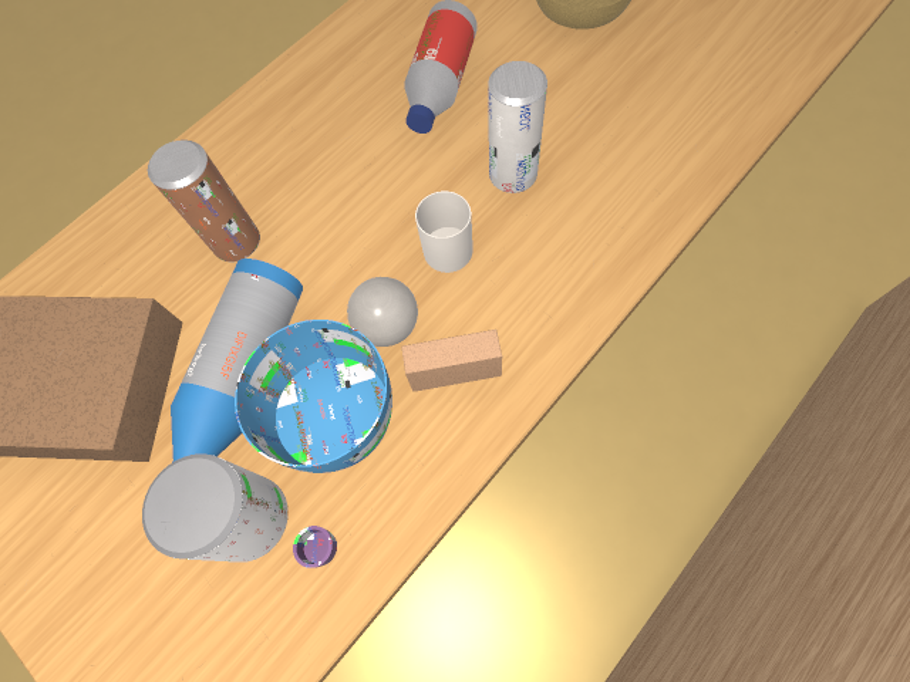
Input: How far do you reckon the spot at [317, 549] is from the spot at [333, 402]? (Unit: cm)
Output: 13.1 centimetres.
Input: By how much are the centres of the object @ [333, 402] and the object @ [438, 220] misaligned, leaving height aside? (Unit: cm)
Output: 20.5 centimetres.
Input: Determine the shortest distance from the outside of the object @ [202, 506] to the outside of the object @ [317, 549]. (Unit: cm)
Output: 1.8 centimetres.
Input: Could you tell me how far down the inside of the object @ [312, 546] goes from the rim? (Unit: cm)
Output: 1.8 centimetres.
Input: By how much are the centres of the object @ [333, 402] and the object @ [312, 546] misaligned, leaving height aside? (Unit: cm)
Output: 12.1 centimetres.
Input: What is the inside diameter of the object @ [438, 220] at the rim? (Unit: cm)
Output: 5.1 centimetres.
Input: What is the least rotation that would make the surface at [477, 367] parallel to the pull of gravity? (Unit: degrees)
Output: 1°.
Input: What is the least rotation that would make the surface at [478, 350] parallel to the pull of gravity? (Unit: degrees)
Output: 90°.
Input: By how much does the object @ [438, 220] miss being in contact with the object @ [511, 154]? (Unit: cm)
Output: 6.5 centimetres.
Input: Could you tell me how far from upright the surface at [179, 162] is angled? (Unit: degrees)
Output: 90°.
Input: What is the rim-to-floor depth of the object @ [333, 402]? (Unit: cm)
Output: 7.0 centimetres.
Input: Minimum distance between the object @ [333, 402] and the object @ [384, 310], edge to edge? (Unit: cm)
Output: 0.6 centimetres.
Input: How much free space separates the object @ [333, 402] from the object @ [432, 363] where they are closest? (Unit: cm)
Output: 1.5 centimetres.
